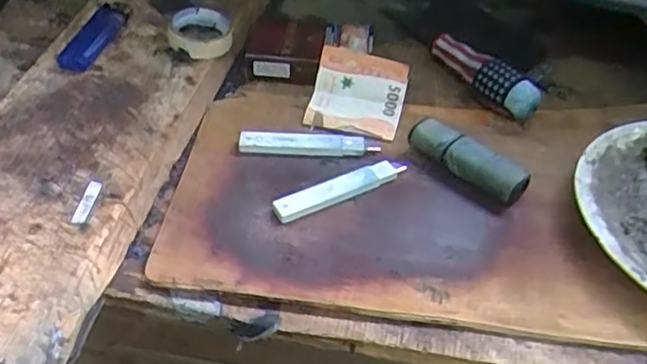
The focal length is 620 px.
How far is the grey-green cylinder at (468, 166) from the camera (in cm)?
40.4
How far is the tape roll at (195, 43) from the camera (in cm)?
47.8
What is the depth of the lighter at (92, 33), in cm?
48.0
